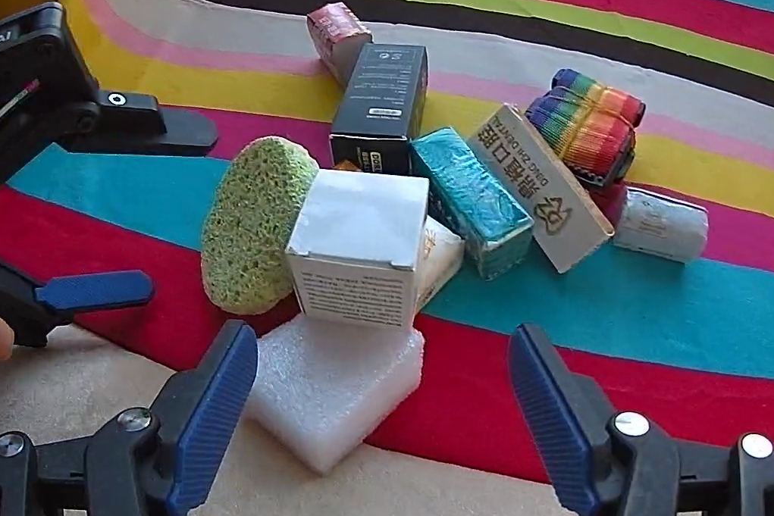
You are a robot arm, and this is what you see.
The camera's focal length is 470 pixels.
Which side of the frame, right or left, would you cut away to lose the white foam block at [327, 383] while keeping the teal foil pack at [470, 198]?
Answer:
left
In a mirror-image copy of this picture, where would the teal foil pack at [470, 198] be relative to the white foam block at [327, 383]: left or right?
Answer:
left
Measuring in pixels up from the bottom edge of the photo, is the teal foil pack at [470, 198] at a lesser height than the white foam block at [327, 383]?
Answer:
no
